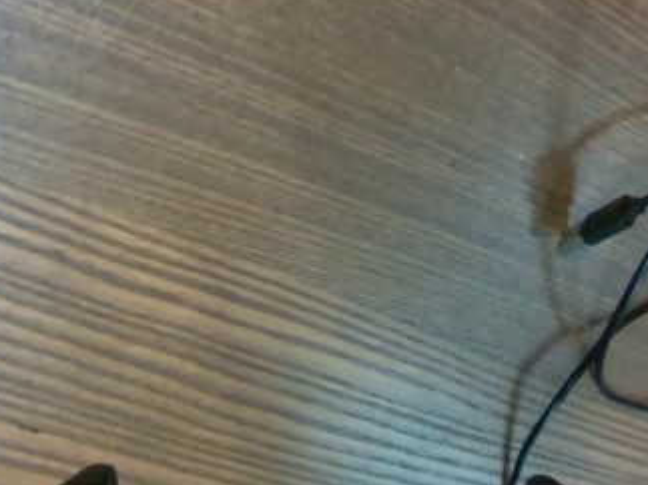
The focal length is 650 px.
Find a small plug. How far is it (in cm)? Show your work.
Pixel: (614, 217)
Edge pixels: (581, 234), (640, 204)
Span in the image = √((640 - 581)² + (234 - 204)²) = 66 px
True span ≈ 2.1 cm
Depth = focal length × true span / span in the image = 650 × 2.1 / 66 = 20.7 cm
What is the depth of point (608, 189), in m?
0.234
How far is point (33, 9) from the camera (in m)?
0.164
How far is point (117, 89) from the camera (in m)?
0.177
